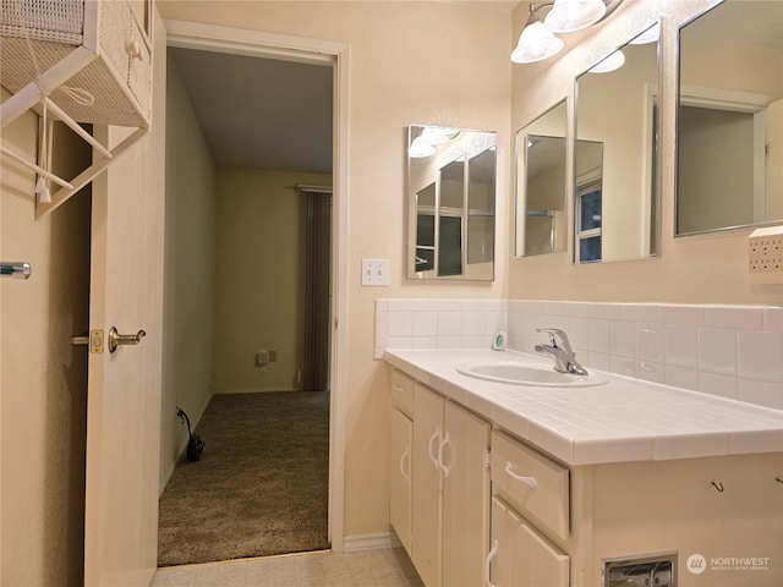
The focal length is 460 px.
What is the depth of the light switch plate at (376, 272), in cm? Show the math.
Edge pixels: (375, 258), (375, 286)
Real size ≈ 11.8 cm
Size in pixels = 286 - 258 = 28 px
Distance from the camera = focal length · real size / size in pixels = 460 · 11.8 / 28 = 193.9 cm
